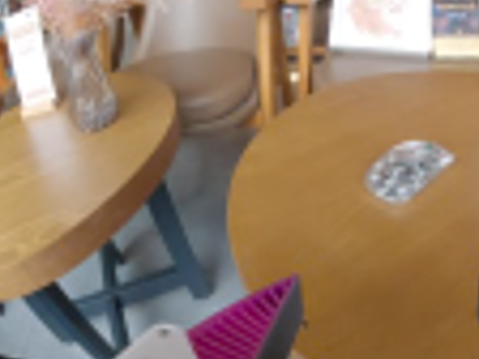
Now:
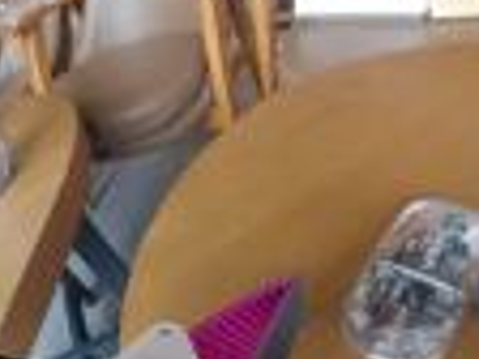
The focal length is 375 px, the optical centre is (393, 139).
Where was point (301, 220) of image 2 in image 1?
[345, 145]
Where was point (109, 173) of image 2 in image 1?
hidden
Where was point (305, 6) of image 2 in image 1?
[337, 40]
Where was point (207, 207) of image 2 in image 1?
[288, 137]
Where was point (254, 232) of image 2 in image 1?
[317, 149]
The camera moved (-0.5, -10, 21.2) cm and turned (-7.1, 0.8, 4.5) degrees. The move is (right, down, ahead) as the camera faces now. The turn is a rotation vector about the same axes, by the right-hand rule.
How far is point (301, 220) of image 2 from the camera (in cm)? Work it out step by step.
Match in image 1: (345, 145)
Lens distortion: small
With the camera's turn undone = (345, 145) rotated by (7.1, -0.8, -4.5) degrees = (338, 102)
Parallax in y = 102 - 220 = -118 px
Pixels from centre = 102 - 139 = -37 px
Depth = (focal length · move down - pixels from centre · move ahead) / parallax = (375 · (-10) - (-37) · 21.2) / (-118) = (-3750 - (-784.4)) / (-118) = -2965.6 / (-118) = 25.1 cm
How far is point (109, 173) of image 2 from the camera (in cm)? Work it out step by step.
Match in image 1: hidden, so can't triangulate
Estimated depth ≈ 100.0 cm
